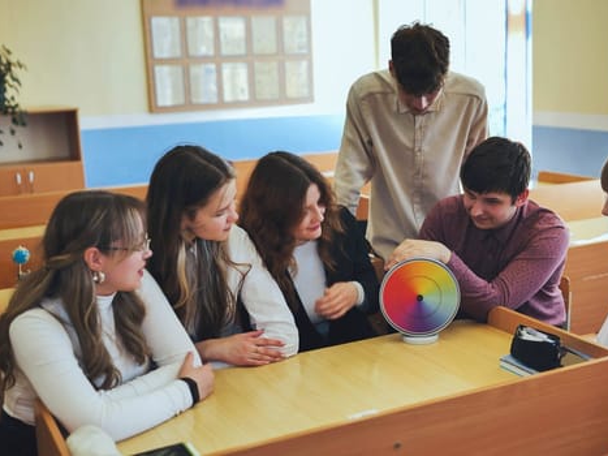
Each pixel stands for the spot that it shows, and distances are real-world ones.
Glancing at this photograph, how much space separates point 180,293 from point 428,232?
2.42 ft

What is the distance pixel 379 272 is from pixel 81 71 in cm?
432

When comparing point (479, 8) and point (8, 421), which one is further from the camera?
point (479, 8)

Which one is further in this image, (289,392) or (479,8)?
(479,8)

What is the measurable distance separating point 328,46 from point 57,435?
19.7 ft

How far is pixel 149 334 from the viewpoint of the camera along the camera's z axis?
5.83 feet

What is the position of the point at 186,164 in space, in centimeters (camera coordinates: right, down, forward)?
(-28, -15, 196)

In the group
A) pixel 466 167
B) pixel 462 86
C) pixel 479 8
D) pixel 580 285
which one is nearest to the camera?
pixel 466 167

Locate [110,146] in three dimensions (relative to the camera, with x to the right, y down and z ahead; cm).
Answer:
(-151, -63, 640)

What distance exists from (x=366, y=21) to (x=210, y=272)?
5.59 m

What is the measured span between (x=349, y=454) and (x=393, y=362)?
0.47m

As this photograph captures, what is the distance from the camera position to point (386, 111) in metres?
2.57

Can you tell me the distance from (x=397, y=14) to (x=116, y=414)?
6079 mm

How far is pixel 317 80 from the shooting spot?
7037 mm

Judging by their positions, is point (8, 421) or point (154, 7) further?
point (154, 7)

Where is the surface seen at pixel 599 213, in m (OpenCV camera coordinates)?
(1.58, -0.08, 4.29)

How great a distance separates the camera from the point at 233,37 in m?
6.66

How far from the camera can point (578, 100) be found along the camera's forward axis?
195 inches

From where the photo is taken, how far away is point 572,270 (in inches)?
119

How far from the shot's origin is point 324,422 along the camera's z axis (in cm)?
154

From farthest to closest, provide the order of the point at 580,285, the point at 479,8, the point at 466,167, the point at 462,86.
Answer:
the point at 479,8
the point at 580,285
the point at 462,86
the point at 466,167

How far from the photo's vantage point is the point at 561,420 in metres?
1.57

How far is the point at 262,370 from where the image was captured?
1.83 m
